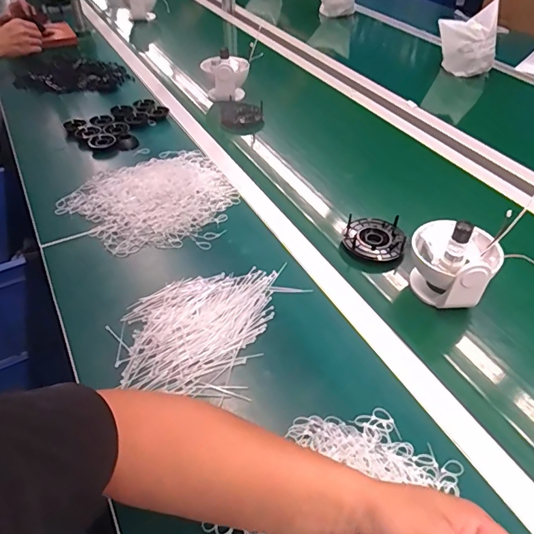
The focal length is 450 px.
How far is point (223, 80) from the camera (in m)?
1.081
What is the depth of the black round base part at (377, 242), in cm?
73.3
